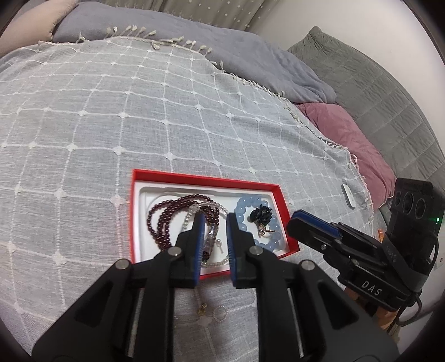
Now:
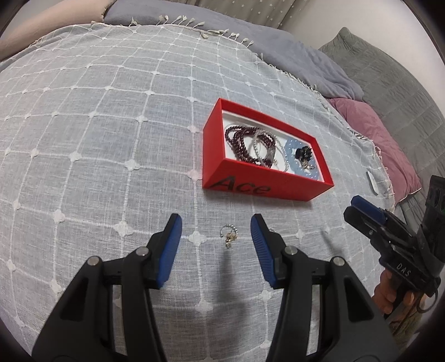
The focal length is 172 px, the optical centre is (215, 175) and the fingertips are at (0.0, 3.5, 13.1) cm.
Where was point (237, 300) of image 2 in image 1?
out of view
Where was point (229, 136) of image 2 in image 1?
[152, 222]
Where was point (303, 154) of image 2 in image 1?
[261, 217]
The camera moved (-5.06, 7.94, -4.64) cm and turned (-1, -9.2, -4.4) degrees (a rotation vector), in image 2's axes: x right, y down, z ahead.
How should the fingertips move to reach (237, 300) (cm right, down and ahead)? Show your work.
In image 1: out of view, so can't triangulate
Estimated depth ≈ 13.9 cm
Right of the camera ≈ 2.3 cm
Down from the camera ≈ 12.6 cm
Offset = (right, down, depth) - fingertips = (2.3, 12.6, 13.9) - (0.0, 3.5, 13.1) = (2.3, 9.1, 0.8) cm
Between the fingers? no
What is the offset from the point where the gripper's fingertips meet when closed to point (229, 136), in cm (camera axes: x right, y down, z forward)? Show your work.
In image 1: (152, 222)
Lens distortion: small
Corrected for the turn = (152, 222) rotated by (1, 9.2, 4.4) degrees = (179, 213)
Disparity in y = 213 - 136 = 77 px
Pixels from centre = 213 - 175 = 38 px
Depth = (focal length * move down - pixels from centre * move ahead) / disparity = (172 * 7.94 - 38 * (-4.64)) / 77 = (1365.68 - (-176.32)) / 77 = 1542 / 77 = 20.0 cm
Right of the camera ≈ 1.7 cm
Down from the camera ≈ -4.7 cm
Offset = (right, down, depth) - fingertips = (1.7, -4.7, 20.0) - (0.0, 3.5, 13.1) = (1.7, -8.2, 6.9) cm
Between the fingers? no
